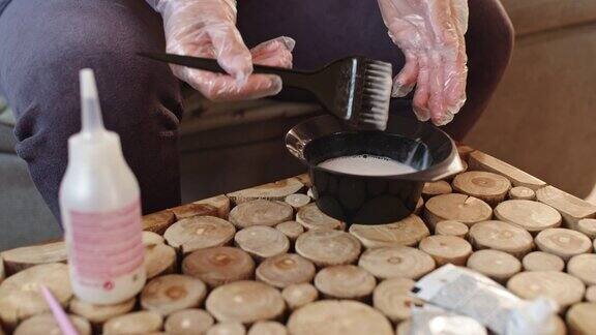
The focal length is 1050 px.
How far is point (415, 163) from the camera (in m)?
0.93
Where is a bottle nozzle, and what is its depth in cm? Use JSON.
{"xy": [89, 102], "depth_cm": 72.3}
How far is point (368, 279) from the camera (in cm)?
81.5
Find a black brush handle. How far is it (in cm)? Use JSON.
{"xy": [215, 67], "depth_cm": 85.7}
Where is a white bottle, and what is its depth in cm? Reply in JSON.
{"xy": [99, 210], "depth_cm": 73.5}
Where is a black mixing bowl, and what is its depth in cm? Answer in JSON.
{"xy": [373, 187], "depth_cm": 86.0}
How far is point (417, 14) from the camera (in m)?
1.05
